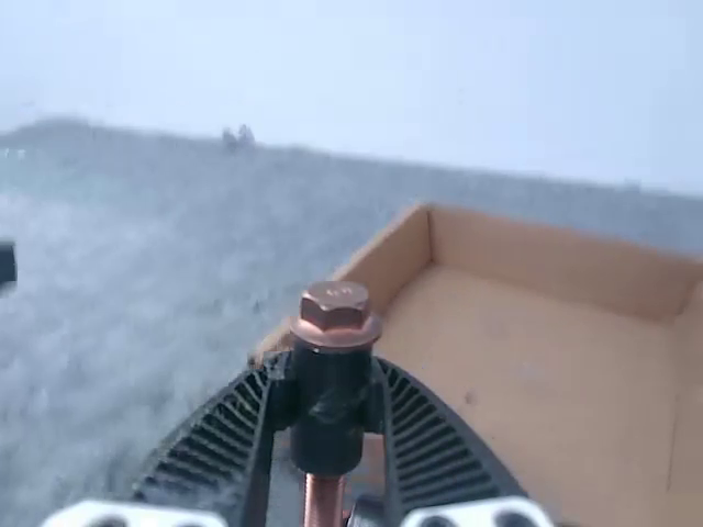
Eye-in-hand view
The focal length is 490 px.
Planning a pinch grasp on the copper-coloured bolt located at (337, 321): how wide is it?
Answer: 0.7 inches.
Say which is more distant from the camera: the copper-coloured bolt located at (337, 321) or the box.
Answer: The box.
